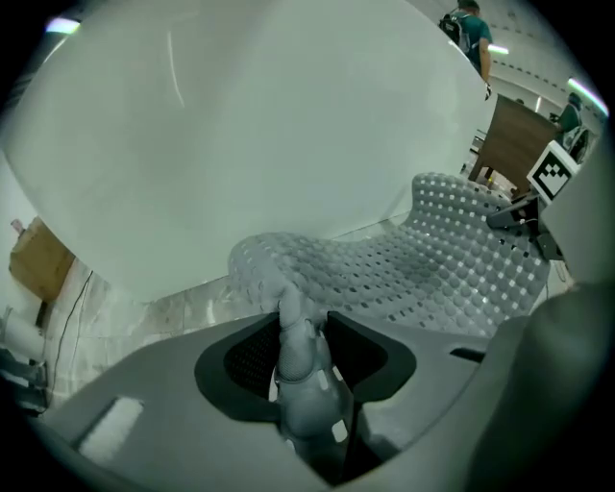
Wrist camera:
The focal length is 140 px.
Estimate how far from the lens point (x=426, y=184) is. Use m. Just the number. 0.284
